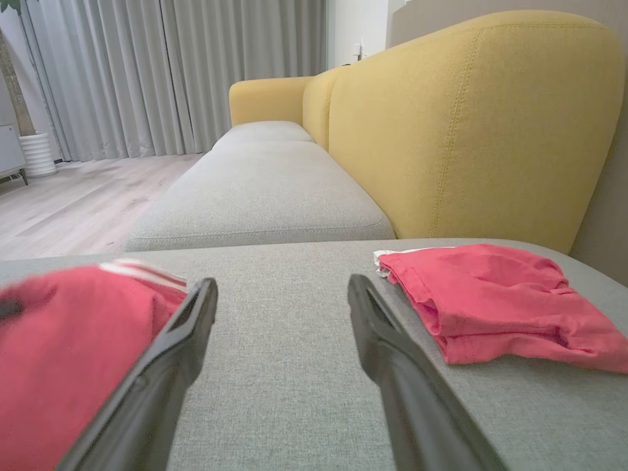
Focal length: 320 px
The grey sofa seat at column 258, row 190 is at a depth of 738 mm.
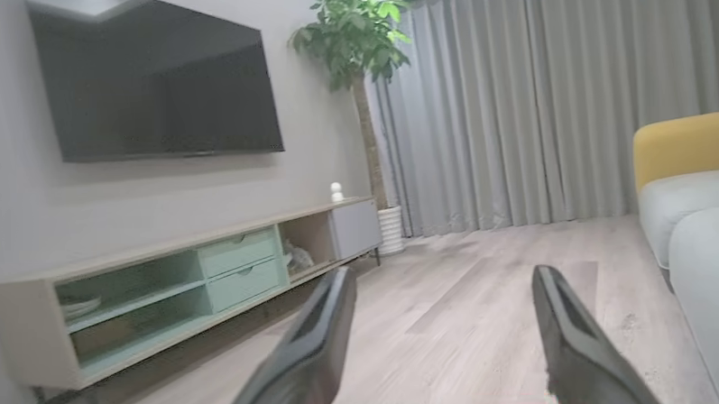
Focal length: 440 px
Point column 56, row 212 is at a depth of 1898 mm.
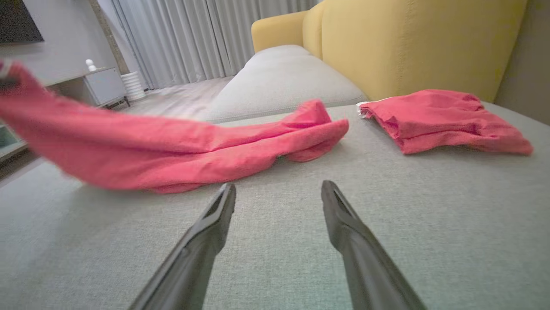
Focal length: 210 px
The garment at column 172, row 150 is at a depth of 274 mm.
